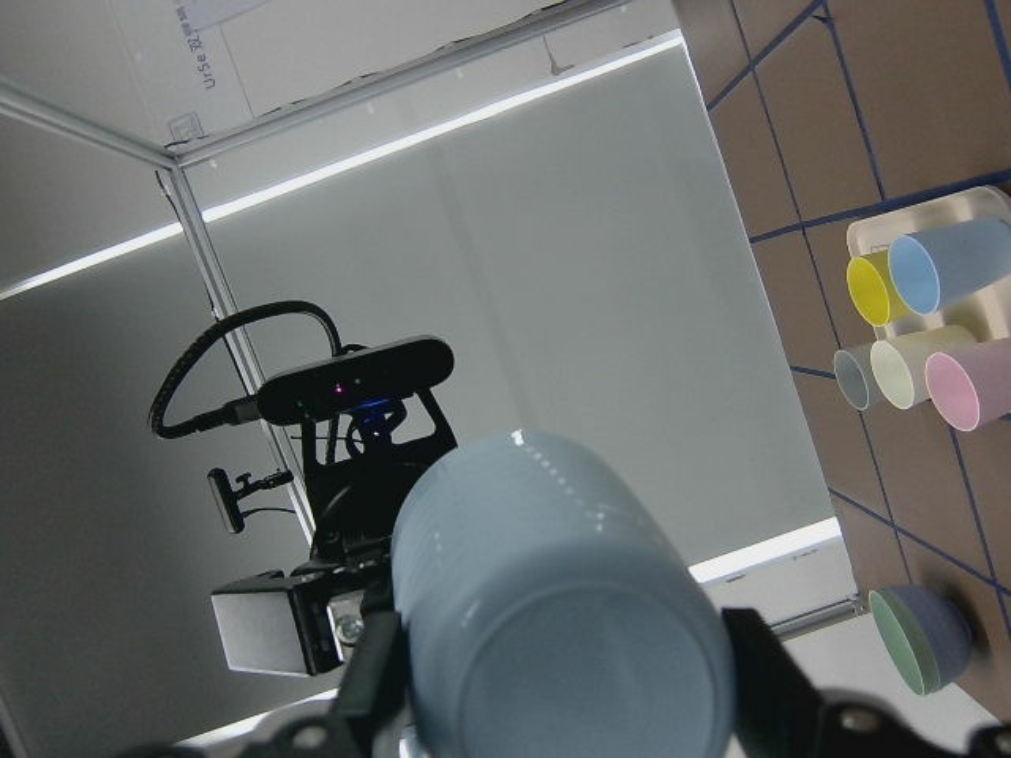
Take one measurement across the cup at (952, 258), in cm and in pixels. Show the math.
Actual span ≈ 6.4 cm
Opposite edges: (944, 226), (962, 297)
Span in the image = √((962 - 944)² + (297 - 226)²) = 73 px
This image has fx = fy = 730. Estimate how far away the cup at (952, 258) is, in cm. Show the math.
Distance = focal length × actual span / span in the image = 730 × 6.4 / 73 = 64.0 cm
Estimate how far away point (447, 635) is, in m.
0.134
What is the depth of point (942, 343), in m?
0.743
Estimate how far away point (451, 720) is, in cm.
13.1
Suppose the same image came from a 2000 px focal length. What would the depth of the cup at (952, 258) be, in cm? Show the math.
Distance = focal length × actual span / span in the image = 2000 × 6.4 / 73 = 175.3 cm
